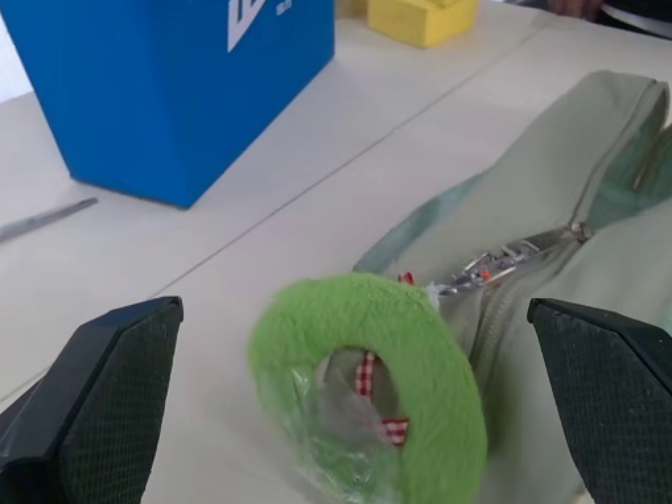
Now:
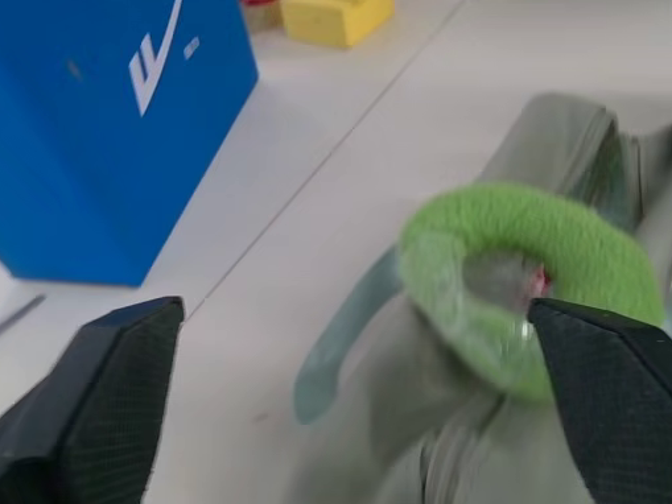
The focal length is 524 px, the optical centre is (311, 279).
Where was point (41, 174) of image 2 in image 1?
[130, 78]
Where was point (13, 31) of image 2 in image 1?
out of view
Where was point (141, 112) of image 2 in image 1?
[229, 49]
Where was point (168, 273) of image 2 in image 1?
[217, 203]
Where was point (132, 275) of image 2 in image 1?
[183, 198]
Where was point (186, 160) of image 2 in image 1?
[255, 108]
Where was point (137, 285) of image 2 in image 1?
[186, 208]
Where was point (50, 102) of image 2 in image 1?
[158, 12]
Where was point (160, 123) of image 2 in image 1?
[242, 66]
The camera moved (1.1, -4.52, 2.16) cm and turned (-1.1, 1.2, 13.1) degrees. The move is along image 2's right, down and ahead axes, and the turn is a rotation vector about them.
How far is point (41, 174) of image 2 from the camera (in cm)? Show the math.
In image 1: (130, 78)
Lens distortion: small
Corrected for the turn = (130, 78) rotated by (1.1, -1.2, -13.1) degrees = (74, 113)
Parallax in y = 113 - 174 = -61 px
Pixels from centre = 113 - 279 = -166 px
Depth = (focal length × move down - pixels from centre × move ahead) / parallax = (524 × (-4.52) - (-166) × 2.16) / (-61) = (-2368.48 - (-358.56)) / (-61) = -2009.92 / (-61) = 32.9 cm
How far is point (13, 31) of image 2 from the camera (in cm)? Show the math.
In image 1: out of view, so can't triangulate
Depth ≈ 27.2 cm
